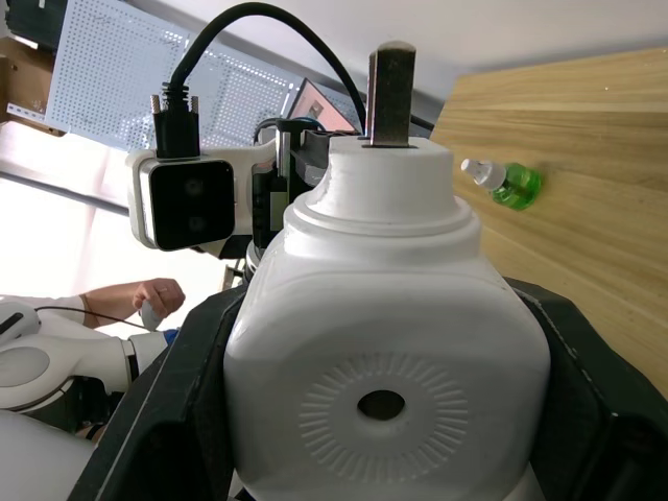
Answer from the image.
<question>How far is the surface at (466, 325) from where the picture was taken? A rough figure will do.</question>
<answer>6 centimetres</answer>
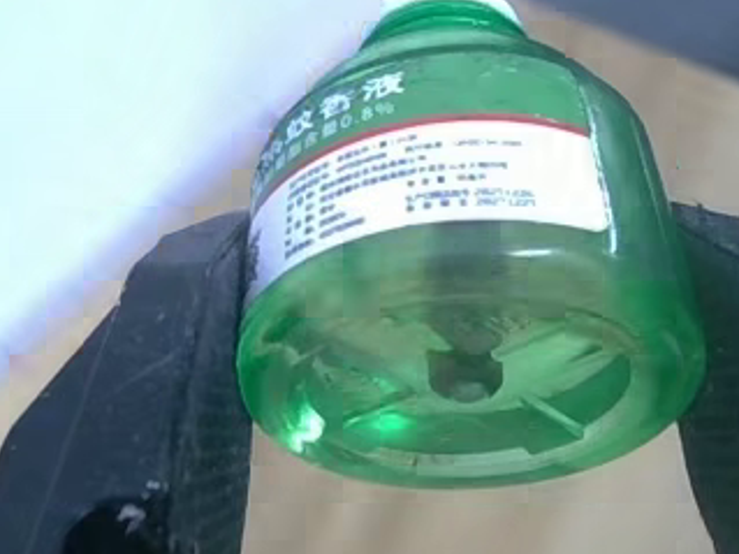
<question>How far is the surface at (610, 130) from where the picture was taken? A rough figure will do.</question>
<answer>8 centimetres</answer>
